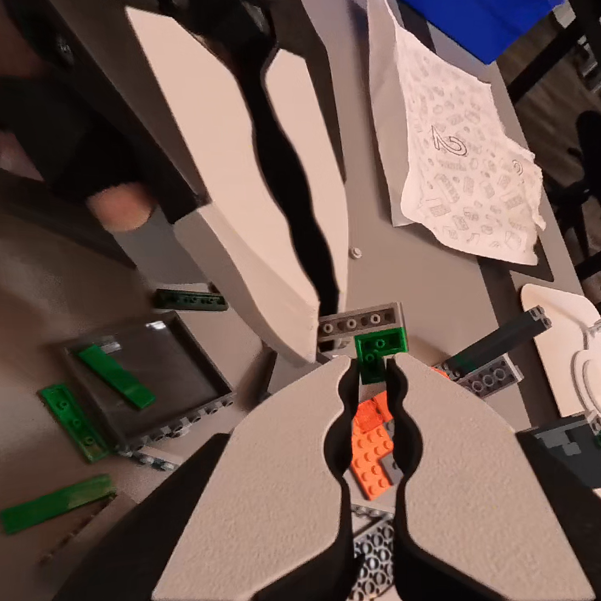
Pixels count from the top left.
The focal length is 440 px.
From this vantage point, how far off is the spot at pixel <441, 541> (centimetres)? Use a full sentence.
The spot at pixel <441, 541> has a depth from the camera of 6.2 centimetres.

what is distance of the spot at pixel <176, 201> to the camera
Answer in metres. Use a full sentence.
The estimated depth of the spot at pixel <176, 201> from the camera is 0.120 metres.

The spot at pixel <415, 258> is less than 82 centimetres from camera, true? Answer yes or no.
Yes.

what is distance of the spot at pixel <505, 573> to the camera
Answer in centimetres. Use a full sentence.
The estimated depth of the spot at pixel <505, 573> from the camera is 5.5 centimetres.

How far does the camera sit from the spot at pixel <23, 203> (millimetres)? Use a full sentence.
The range from the camera to the spot at pixel <23, 203> is 216 millimetres.

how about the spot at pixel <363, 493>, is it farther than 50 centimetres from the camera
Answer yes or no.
No.

